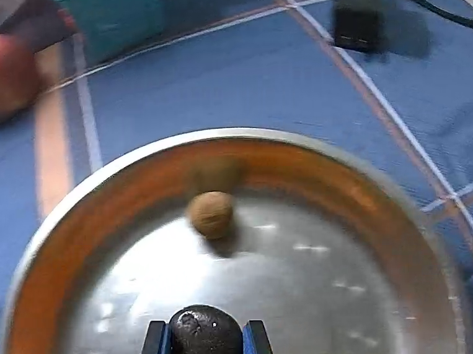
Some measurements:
<question>Would the small brown fruit near <211, 210> make it through a 5 centimeters-wide passage? Answer yes or no.</question>
<answer>yes</answer>
<question>Which is further into the scene, the dark avocado near <204, 333> or the steel bowl near <328, 254>?</question>
<answer>the steel bowl</answer>
<question>How far away from the viewer does the small brown fruit near <211, 210> sit? Measure in centimeters.</question>
<answer>19.7 centimeters</answer>
